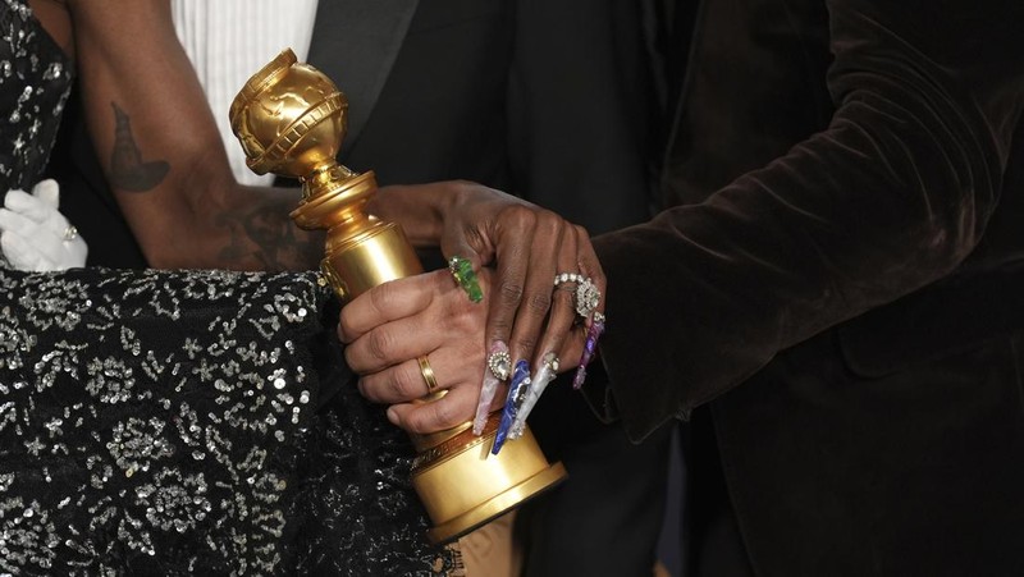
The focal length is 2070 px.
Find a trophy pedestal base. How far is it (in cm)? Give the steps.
Location: (497, 505)
Endpoints: (430, 541), (565, 468)
Size in the image = sqrt((565 - 430)^2 + (541 - 468)^2) = 153 px
Physical size: about 8.6 cm
Distance from the camera = focal length * physical size / size in the image = 2070 * 8.6 / 153 = 116.4 cm
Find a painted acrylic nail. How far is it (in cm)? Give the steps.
Location: (512, 403)
Endpoints: (496, 453), (525, 361)
Size in the image = sqrt((525 - 496)^2 + (453 - 361)^2) = 96 px
Physical size: about 5.5 cm
Distance from the camera = focal length * physical size / size in the image = 2070 * 5.5 / 96 = 118.6 cm
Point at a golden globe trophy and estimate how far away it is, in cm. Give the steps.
Location: (364, 261)
Endpoints: (264, 69), (498, 514)
Size in the image = sqrt((498 - 264)^2 + (514 - 69)^2) = 503 px
Physical size: about 28.5 cm
Distance from the camera = focal length * physical size / size in the image = 2070 * 28.5 / 503 = 117.3 cm
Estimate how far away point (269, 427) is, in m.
1.21
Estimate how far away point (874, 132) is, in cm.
136.8
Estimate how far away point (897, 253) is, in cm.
136.6
